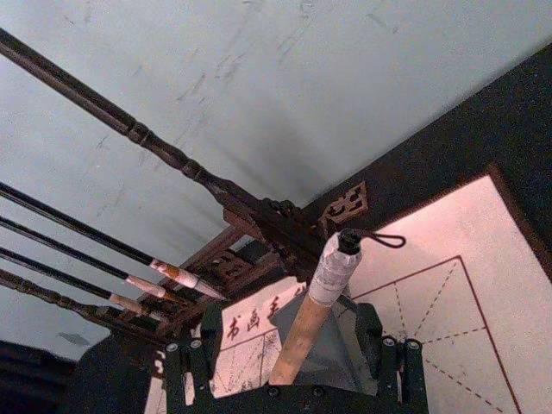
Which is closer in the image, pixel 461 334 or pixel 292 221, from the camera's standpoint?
pixel 461 334

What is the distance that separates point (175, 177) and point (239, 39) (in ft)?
0.59

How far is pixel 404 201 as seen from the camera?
29.2 cm

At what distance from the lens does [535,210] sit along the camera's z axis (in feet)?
0.68

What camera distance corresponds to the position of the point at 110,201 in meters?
0.43

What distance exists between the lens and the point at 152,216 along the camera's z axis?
17.77 inches

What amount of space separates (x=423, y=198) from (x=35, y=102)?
1.231ft

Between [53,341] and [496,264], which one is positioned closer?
[496,264]

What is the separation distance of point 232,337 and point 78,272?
0.34 meters

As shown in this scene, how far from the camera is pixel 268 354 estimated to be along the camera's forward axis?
324 millimetres

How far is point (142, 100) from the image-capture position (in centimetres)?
32.5

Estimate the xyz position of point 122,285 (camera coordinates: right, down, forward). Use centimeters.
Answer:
(-26.4, 13.6, 59.2)

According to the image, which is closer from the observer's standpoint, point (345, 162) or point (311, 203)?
point (345, 162)

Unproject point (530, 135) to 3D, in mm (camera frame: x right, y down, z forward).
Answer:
(180, -50, 236)

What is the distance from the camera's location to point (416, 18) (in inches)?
10.26

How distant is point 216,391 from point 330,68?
339 mm

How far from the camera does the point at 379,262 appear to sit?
0.28 meters

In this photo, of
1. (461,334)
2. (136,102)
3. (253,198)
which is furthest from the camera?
(136,102)

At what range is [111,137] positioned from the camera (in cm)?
35.9

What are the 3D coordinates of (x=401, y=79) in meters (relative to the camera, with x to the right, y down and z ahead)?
(0.112, -0.112, 0.296)

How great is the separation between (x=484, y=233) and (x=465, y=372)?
88 millimetres

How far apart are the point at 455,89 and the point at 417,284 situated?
0.18 metres

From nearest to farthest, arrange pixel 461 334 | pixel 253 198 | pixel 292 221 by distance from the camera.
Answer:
pixel 461 334, pixel 253 198, pixel 292 221
